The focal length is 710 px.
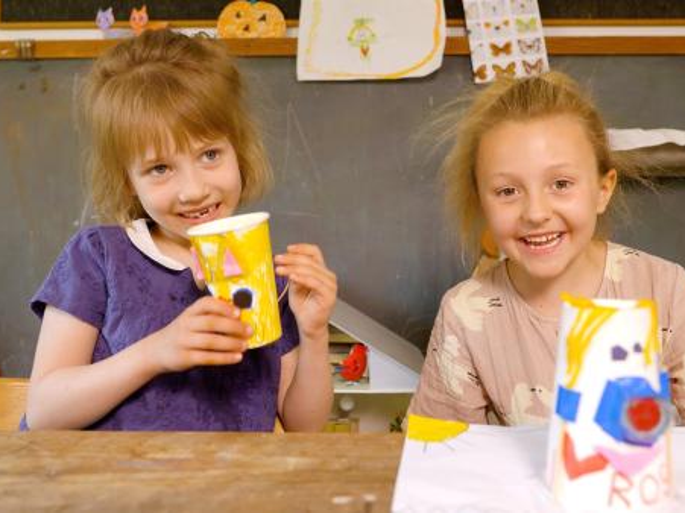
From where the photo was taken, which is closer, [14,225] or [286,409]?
[286,409]

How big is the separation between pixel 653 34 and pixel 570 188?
1.60 m

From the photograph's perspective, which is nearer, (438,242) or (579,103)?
(579,103)

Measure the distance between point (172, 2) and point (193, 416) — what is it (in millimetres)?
1794

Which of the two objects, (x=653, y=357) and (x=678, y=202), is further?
(x=678, y=202)

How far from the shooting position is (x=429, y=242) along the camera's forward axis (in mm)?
2334

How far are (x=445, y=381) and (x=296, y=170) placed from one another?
1.45 m

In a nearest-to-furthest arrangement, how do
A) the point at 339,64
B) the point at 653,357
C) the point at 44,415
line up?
1. the point at 653,357
2. the point at 44,415
3. the point at 339,64

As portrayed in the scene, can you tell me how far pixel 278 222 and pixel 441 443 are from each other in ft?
5.96

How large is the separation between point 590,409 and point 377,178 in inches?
76.0

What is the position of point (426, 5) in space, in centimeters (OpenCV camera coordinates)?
(26, -80, 224)

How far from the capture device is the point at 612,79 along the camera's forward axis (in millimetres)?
2256

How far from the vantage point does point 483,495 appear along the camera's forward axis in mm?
487

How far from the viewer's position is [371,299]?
7.71ft

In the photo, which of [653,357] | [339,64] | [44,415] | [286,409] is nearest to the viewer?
[653,357]

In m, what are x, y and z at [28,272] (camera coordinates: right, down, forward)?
(-1.05, 0.05, 2.42)

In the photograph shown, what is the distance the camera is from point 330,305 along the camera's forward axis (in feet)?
2.83

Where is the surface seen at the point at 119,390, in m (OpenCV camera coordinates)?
(-0.26, 0.16, 0.84)

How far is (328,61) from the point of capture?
228 centimetres

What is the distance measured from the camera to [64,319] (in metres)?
0.92

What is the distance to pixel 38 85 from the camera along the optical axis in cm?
238

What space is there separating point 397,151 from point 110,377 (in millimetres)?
1651

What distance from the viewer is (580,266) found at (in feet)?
3.48
